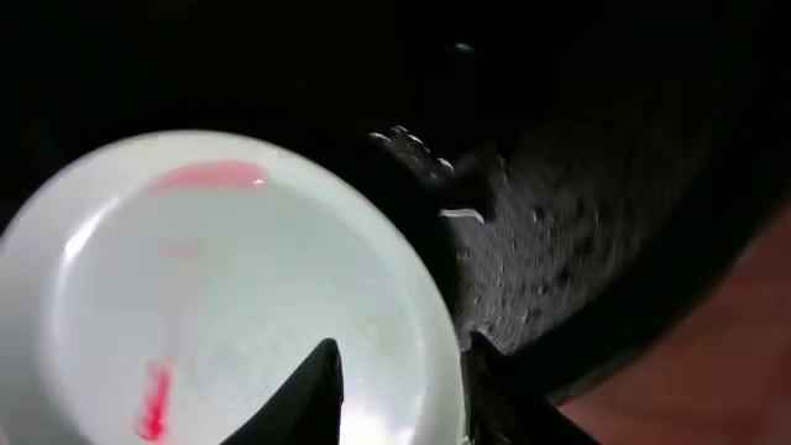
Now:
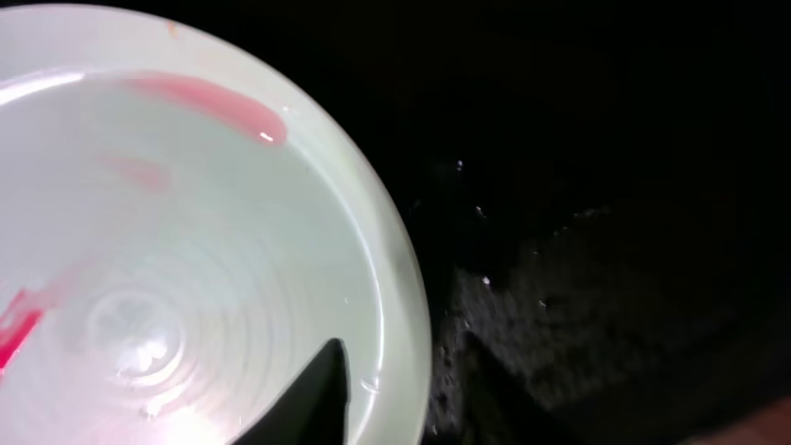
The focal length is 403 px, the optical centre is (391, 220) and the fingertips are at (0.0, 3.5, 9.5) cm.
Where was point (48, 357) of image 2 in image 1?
[190, 401]
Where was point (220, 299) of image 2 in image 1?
[278, 318]
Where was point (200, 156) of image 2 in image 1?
[214, 219]
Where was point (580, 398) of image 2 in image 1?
[600, 288]
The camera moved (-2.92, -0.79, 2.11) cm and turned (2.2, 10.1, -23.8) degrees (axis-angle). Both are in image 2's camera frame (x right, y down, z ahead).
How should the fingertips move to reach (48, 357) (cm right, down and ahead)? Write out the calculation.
Same point in image 1: (190, 401)
Lens distortion: small
Corrected for the turn = (190, 401) rotated by (-2.2, -10.1, 23.8) degrees = (18, 317)
Shift in y = 317 - 357 = -40 px
Pixels from centre = 317 - 220 = 97 px
Depth = (focal length * move down - pixels from centre * move ahead) / shift = (403 * (-0.79) - 97 * 2.11) / (-40) = (-318.37 - 204.67) / (-40) = -523.04 / (-40) = 13.1 cm
Right of the camera ≈ -11.3 cm
Down from the camera ≈ 4.5 cm
Offset = (right, down, depth) - fingertips = (-11.3, 4.5, 13.1) - (0.0, 3.5, 9.5) = (-11.3, 1.0, 3.6) cm
Would closing now pinch that exact spot? no
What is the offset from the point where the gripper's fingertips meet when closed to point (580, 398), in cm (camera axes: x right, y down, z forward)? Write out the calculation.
Same point in image 1: (600, 288)
Lens distortion: small
Corrected for the turn = (600, 288) rotated by (-2.2, -10.1, 23.8) degrees = (475, 359)
Shift in x = 475 - 580 = -105 px
Pixels from centre = 475 - 391 = 84 px
Depth = (focal length * move right - pixels from centre * move ahead) / shift = (403 * (-2.92) - 84 * 2.11) / (-105) = (-1176.76 - 177.24) / (-105) = -1354 / (-105) = 12.9 cm
Right of the camera = (x - centre x) * depth / focal length = (580 - 391) * 12.9 / 403 = 6.0 cm
Down from the camera = (y - centre y) * depth / focal length = (398 - 220) * 12.9 / 403 = 5.7 cm
Offset = (right, down, depth) - fingertips = (6.0, 5.7, 12.9) - (0.0, 3.5, 9.5) = (6.0, 2.2, 3.4) cm
Would closing now pinch that exact spot? no
